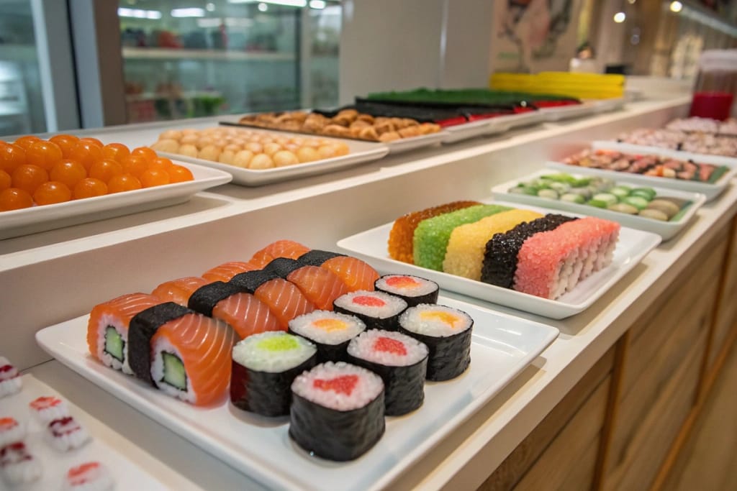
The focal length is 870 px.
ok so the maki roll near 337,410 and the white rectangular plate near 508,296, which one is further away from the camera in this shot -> white rectangular plate
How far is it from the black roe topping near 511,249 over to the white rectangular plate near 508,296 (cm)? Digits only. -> 3.0
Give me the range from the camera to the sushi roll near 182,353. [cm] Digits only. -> 36.1
